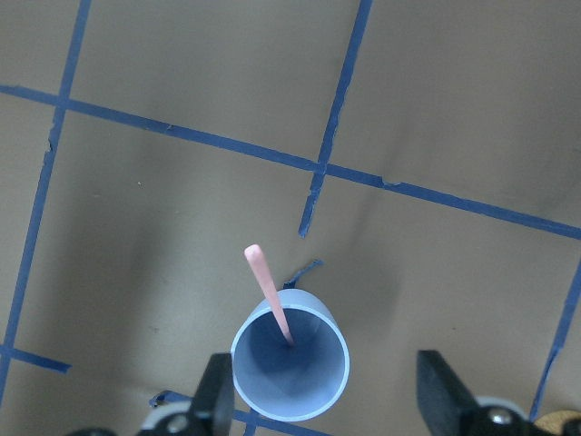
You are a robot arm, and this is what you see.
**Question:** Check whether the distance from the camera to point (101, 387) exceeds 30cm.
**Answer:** Yes

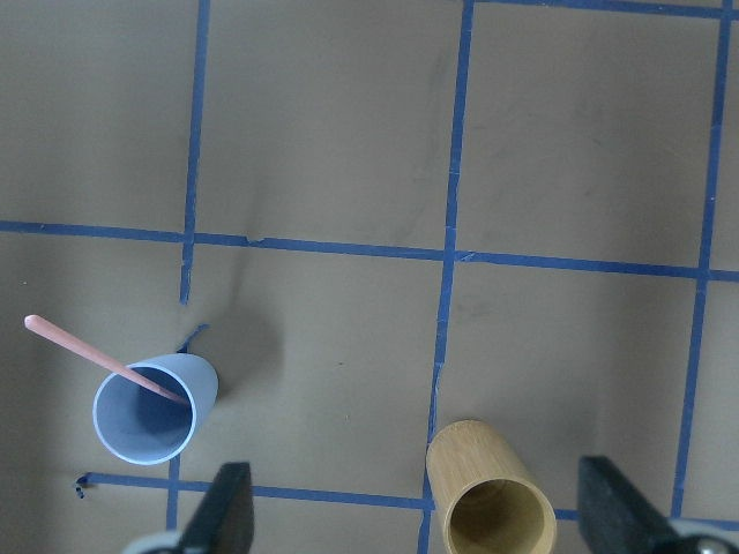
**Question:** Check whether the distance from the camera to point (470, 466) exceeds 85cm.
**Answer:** No

